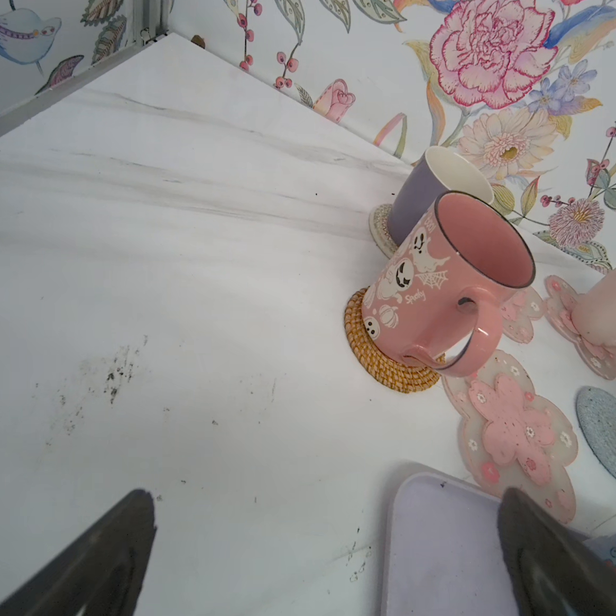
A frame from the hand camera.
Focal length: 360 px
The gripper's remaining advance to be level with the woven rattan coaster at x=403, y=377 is 0.19 m.
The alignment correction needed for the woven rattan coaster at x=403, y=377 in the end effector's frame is 0.07 m to the right and 0.10 m down.
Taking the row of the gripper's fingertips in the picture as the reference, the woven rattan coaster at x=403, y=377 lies above it.
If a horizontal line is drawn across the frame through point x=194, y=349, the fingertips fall below it.
